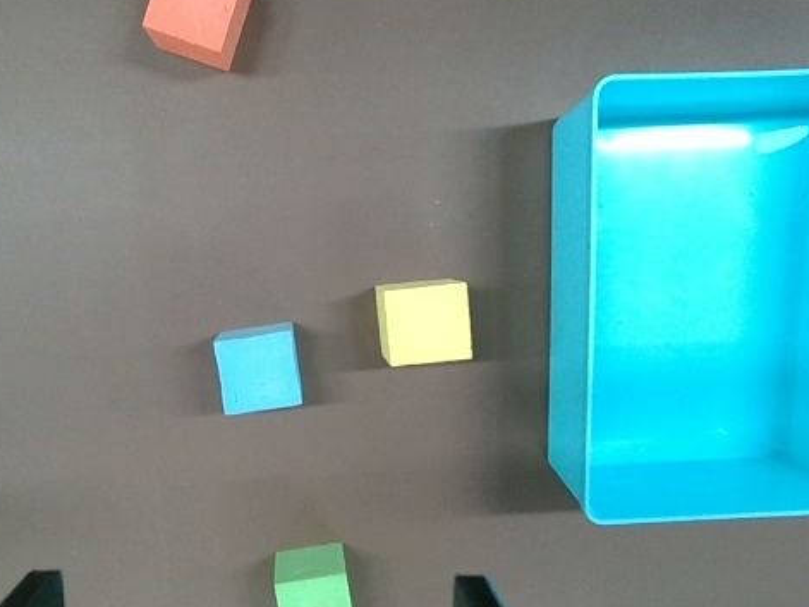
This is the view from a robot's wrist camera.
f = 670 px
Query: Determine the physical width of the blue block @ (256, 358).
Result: approximately 5.9 cm
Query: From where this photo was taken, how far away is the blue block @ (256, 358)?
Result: approximately 50.7 cm
